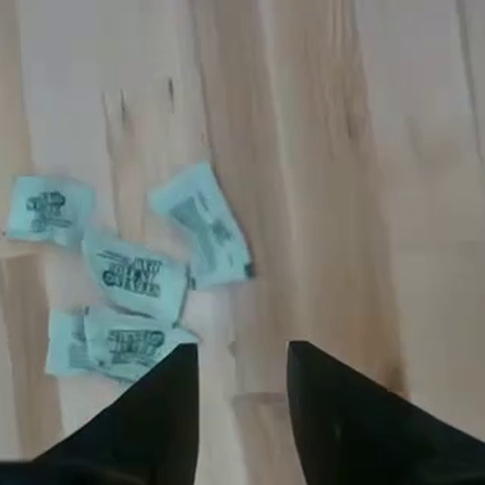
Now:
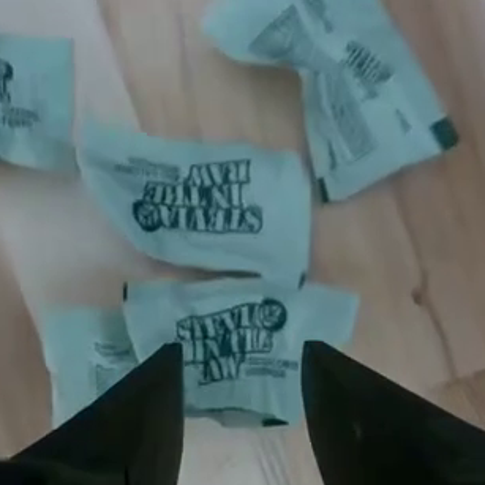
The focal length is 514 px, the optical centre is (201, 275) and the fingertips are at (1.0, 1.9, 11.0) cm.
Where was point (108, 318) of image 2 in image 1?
[78, 321]
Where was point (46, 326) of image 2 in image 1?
[51, 318]
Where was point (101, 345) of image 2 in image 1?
[74, 333]
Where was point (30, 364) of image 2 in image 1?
[41, 334]
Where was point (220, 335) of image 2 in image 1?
[129, 342]
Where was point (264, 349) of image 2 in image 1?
[149, 354]
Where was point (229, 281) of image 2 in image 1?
[139, 318]
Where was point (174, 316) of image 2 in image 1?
[109, 328]
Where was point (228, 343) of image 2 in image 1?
[132, 346]
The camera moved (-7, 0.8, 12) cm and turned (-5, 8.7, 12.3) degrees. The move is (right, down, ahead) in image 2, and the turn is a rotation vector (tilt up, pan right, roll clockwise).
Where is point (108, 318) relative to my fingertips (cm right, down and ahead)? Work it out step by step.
Same point in image 1: (78, 321)
Lens distortion: small
Corrected for the turn = (78, 321) rotated by (5, -8.7, -12.3) degrees = (2, 312)
Disparity in x = 2 - 108 = -106 px
Pixels from centre = 2 - 201 = -199 px
Depth = (focal length * move right - pixels from centre * move ahead) / disparity = (514 * (-7) - (-199) * 12) / (-106) = (-3598 - (-2388)) / (-106) = -1210 / (-106) = 11.4 cm
Right of the camera = (x - centre x) * depth / focal length = (108 - 201) * 11.4 / 514 = -2.1 cm
Down from the camera = (y - centre y) * depth / focal length = (318 - 275) * 11.4 / 514 = 1.0 cm
Offset = (right, down, depth) - fingertips = (-2.1, 1.0, 11.4) - (1.0, 1.9, 11.0) = (-3.1, -0.9, 0.4) cm
Between the fingers? maybe
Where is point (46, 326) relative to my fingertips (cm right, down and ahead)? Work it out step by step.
Same point in image 1: (51, 318)
Lens distortion: small
Corrected for the turn = (51, 318) rotated by (5, -8.7, -12.3) degrees = (-28, 316)
Disparity in x = -28 - 46 = -74 px
Pixels from centre = -28 - 201 = -229 px
Depth = (focal length * move right - pixels from centre * move ahead) / disparity = (514 * (-7) - (-229) * 12) / (-74) = (-3598 - (-2748)) / (-74) = -850 / (-74) = 11.5 cm
Right of the camera = (x - centre x) * depth / focal length = (46 - 201) * 11.5 / 514 = -3.5 cm
Down from the camera = (y - centre y) * depth / focal length = (326 - 275) * 11.5 / 514 = 1.1 cm
Offset = (right, down, depth) - fingertips = (-3.5, 1.1, 11.5) - (1.0, 1.9, 11.0) = (-4.5, -0.8, 0.5) cm
Between the fingers? maybe
